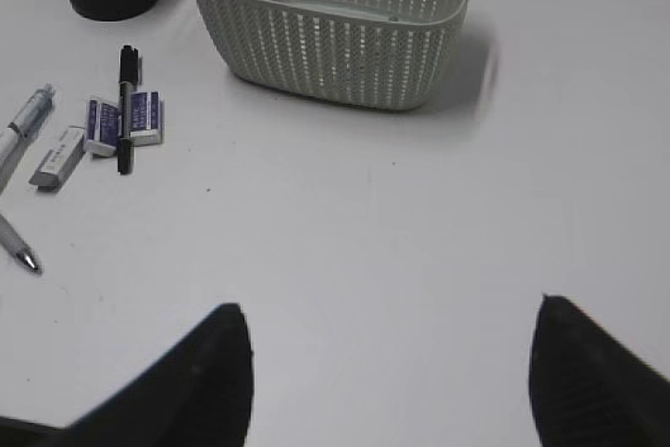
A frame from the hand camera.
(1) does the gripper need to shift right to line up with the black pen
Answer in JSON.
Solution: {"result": false}
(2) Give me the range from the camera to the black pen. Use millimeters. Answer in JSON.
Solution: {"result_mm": 472}
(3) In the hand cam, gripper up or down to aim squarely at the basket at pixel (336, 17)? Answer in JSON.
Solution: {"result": "up"}
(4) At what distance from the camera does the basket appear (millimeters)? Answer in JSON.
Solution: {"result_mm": 416}
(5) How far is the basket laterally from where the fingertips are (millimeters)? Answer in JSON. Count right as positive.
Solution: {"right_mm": -33}
